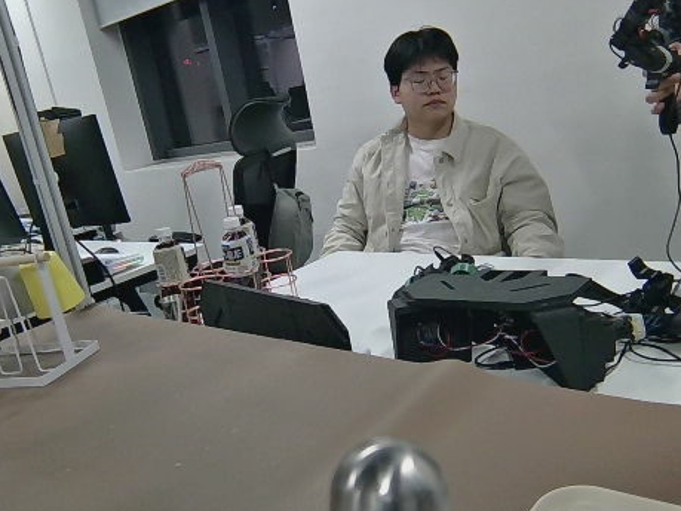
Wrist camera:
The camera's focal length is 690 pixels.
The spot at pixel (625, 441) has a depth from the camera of 56.0 centimetres.
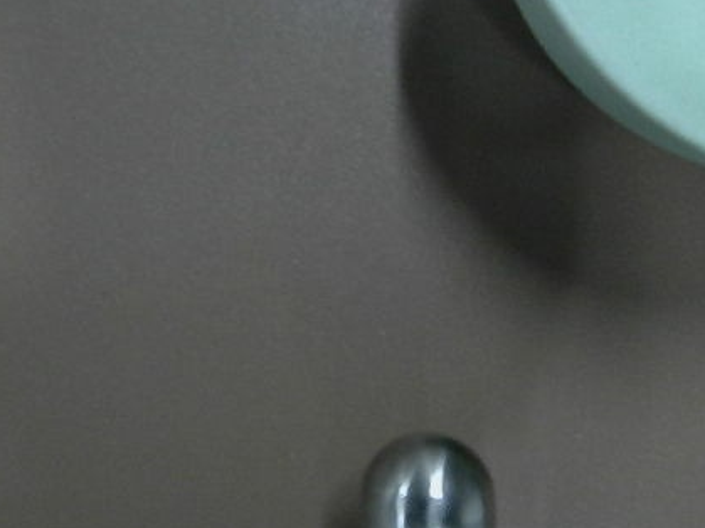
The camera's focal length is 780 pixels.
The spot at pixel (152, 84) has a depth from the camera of 17.7 centimetres.
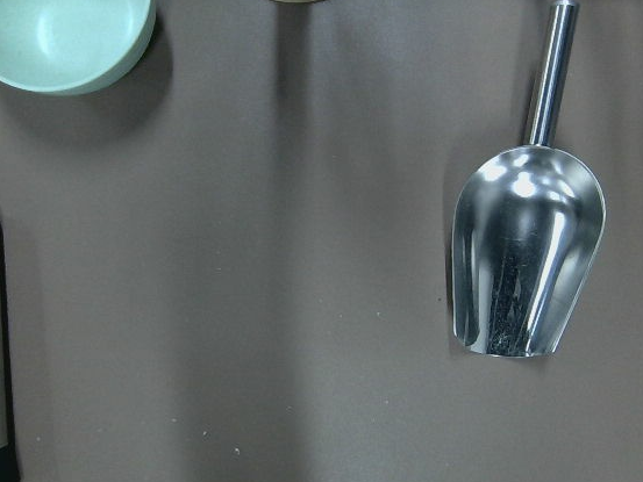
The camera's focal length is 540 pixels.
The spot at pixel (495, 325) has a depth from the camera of 36.5 centimetres.
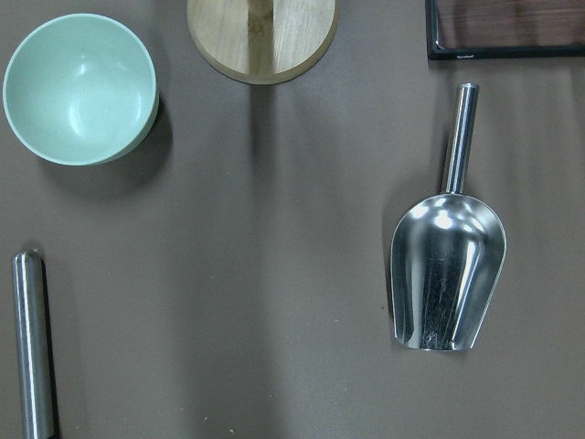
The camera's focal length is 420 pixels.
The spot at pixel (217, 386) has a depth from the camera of 39.7 centimetres.
